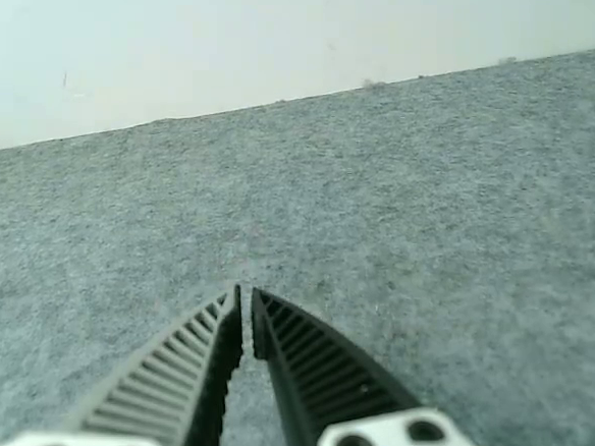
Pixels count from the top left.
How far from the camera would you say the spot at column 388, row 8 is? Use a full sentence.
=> The image puts the spot at column 388, row 8 at a depth of 0.375 meters.
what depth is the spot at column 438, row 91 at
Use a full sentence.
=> The camera sees the spot at column 438, row 91 at a depth of 0.383 meters.
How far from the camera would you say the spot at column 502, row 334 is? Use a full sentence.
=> The z-distance from the camera to the spot at column 502, row 334 is 0.201 meters.
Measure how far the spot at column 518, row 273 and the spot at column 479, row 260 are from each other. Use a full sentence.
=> The Euclidean distance from the spot at column 518, row 273 to the spot at column 479, row 260 measures 0.018 meters.
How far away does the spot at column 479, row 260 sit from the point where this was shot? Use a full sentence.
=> Measured from the camera, the spot at column 479, row 260 is 0.235 meters away.
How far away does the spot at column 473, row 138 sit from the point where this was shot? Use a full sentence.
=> The image puts the spot at column 473, row 138 at a depth of 0.321 meters.
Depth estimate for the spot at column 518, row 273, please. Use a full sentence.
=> The distance between the camera and the spot at column 518, row 273 comes out to 0.226 meters.
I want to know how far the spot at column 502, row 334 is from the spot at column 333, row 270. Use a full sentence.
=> The spot at column 333, row 270 lies at a distance from the spot at column 502, row 334 of about 0.084 meters.
